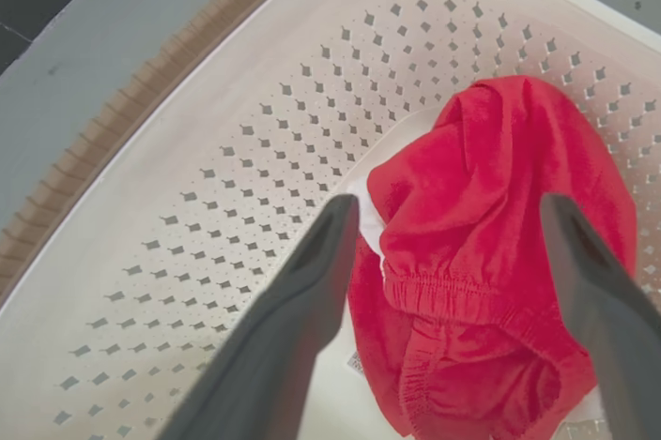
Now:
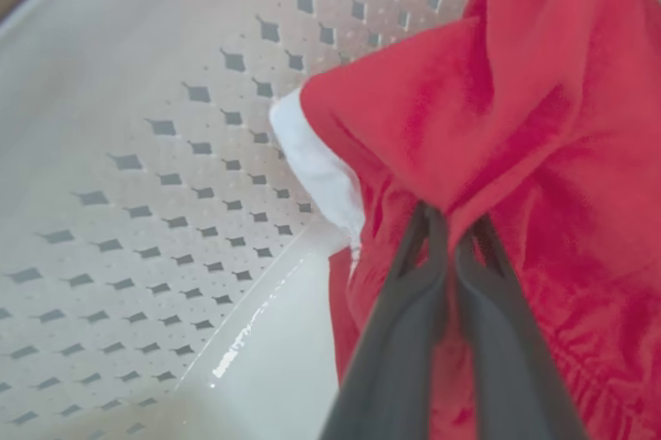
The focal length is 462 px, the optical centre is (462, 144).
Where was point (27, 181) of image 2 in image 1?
[197, 160]
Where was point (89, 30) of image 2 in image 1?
[239, 70]
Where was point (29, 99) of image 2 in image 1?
[207, 111]
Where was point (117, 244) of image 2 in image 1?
[232, 206]
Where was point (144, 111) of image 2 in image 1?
[257, 116]
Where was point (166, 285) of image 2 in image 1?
[255, 240]
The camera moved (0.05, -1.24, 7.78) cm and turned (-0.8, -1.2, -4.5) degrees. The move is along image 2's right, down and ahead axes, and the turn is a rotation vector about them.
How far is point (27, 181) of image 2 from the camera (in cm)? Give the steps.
In image 1: (197, 160)
Lens distortion: too large to triangulate
Depth by eye ≈ 10.0 cm
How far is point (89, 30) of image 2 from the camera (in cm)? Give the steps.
In image 1: (239, 70)
Lens distortion: too large to triangulate
Depth by eye ≈ 9.1 cm
